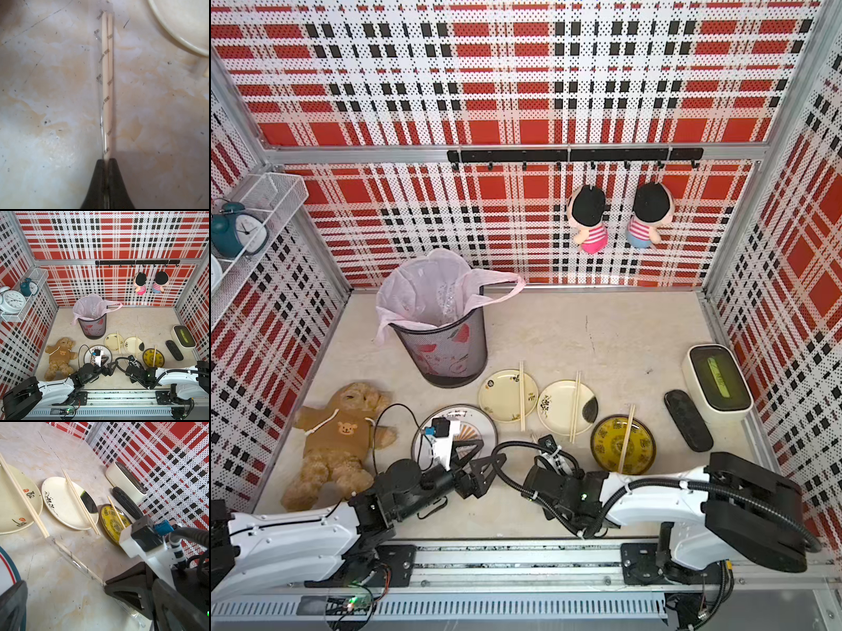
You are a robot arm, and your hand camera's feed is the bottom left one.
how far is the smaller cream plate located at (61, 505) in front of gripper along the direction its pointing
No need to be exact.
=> The smaller cream plate located at (61, 505): 214mm.
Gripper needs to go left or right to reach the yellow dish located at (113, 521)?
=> Right, I think.
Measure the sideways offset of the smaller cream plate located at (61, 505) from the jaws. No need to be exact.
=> From here, 62mm to the left.
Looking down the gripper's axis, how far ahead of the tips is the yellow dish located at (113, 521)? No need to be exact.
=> The yellow dish located at (113, 521) is 277mm ahead.
